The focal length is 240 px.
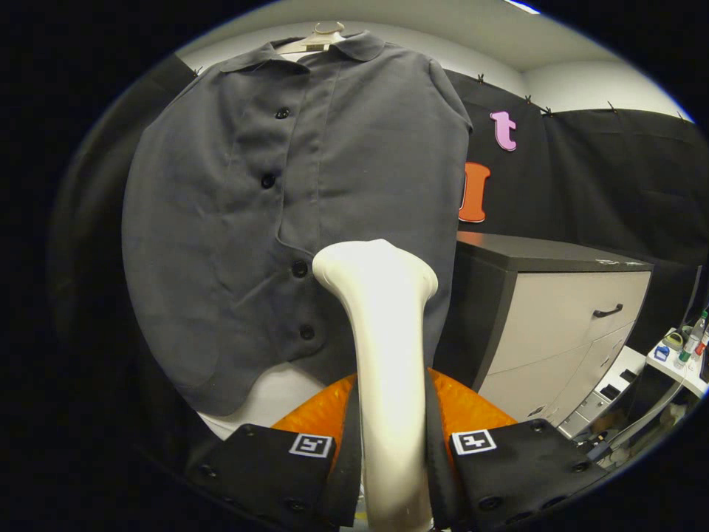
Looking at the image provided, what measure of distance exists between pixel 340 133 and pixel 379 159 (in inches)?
2.35

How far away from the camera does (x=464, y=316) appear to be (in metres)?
0.28

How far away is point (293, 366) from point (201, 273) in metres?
0.17

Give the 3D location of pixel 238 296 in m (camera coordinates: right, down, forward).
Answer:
(-0.132, 0.038, 0.243)

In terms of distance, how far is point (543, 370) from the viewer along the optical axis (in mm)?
273

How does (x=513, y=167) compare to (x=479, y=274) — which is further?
(x=513, y=167)

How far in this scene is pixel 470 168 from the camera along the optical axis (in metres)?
0.96

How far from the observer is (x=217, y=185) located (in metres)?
0.22

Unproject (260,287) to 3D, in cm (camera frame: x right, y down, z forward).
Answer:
(-10.4, 2.5, 24.6)

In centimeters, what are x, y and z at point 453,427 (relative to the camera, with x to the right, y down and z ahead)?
(3.6, 7.6, 6.8)

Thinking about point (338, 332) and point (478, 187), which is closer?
point (338, 332)

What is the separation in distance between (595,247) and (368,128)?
4.726 ft

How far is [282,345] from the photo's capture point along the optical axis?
258mm

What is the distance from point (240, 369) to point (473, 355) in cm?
29.8

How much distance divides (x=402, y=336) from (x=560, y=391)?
1.916ft

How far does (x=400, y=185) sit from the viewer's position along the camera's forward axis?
0.824 ft

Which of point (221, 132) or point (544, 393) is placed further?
point (544, 393)

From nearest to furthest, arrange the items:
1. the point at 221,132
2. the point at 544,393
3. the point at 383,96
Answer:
the point at 221,132
the point at 383,96
the point at 544,393

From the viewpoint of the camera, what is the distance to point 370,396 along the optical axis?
100mm

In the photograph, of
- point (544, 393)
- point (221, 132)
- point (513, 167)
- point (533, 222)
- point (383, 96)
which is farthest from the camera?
point (533, 222)

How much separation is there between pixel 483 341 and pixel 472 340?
0.02 meters

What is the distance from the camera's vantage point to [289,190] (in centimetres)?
23.6

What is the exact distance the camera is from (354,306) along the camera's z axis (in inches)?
5.41
